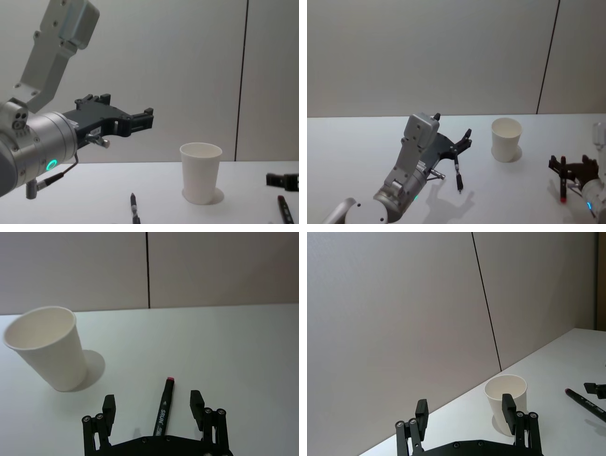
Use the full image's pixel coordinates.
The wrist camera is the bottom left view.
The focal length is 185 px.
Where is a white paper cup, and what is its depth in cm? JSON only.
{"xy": [49, 348], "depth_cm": 23.0}
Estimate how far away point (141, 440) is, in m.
0.111
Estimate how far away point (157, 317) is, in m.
0.433
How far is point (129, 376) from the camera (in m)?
0.325
